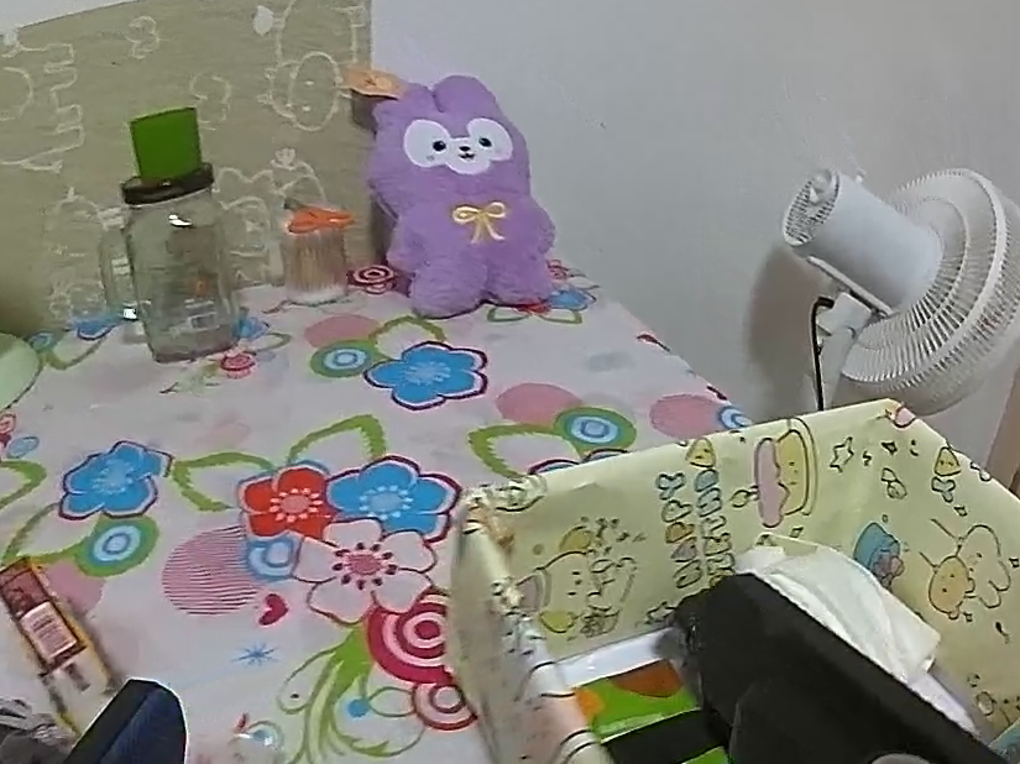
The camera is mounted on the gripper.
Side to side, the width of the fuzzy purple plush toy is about 12 centimetres.
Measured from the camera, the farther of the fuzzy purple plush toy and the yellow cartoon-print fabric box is the fuzzy purple plush toy.
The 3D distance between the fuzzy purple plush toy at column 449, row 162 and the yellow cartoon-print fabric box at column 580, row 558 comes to 41 centimetres.
